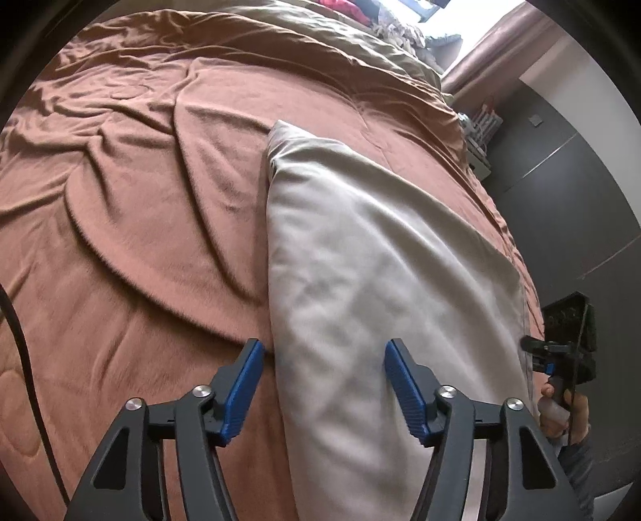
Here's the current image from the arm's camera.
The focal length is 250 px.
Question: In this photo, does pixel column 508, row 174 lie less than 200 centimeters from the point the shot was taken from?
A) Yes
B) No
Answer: A

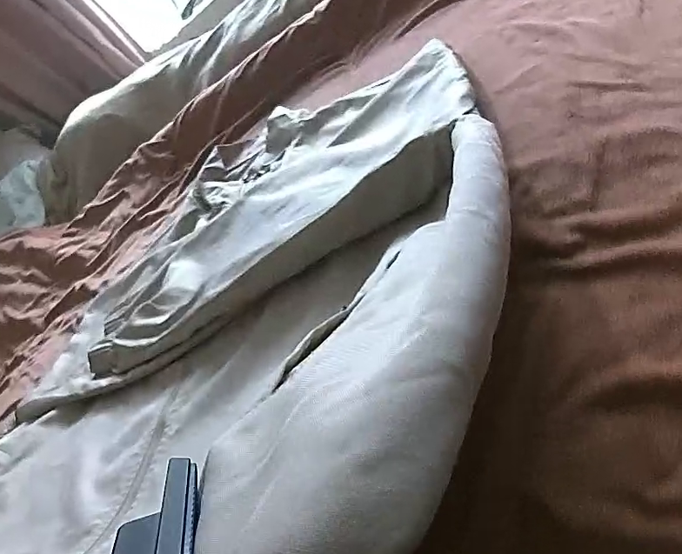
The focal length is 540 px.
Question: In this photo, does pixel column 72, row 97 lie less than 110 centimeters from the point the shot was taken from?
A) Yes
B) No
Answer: B

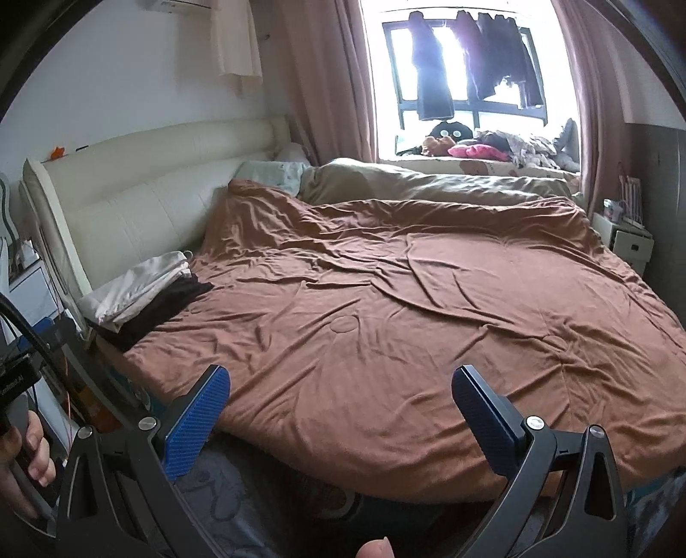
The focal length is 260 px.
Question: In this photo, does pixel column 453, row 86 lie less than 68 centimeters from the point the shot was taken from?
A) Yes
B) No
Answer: B

